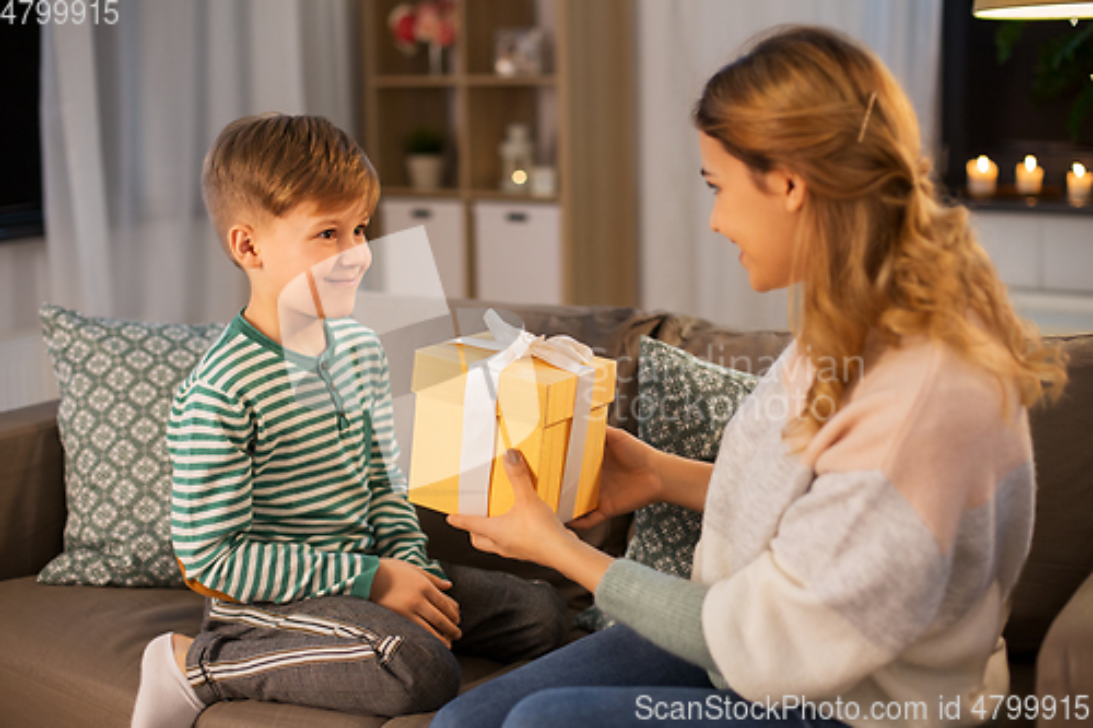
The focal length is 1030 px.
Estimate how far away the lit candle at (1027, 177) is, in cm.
305.7
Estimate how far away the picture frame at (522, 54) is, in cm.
373.8
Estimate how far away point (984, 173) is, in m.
3.143
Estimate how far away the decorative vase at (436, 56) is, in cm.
386.1
